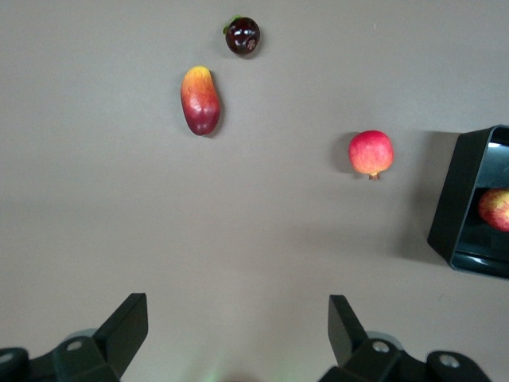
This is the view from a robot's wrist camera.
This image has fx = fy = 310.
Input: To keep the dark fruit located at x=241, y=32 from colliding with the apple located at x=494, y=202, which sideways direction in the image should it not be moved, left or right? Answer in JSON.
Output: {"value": "right"}
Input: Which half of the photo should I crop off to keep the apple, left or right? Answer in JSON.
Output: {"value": "left"}
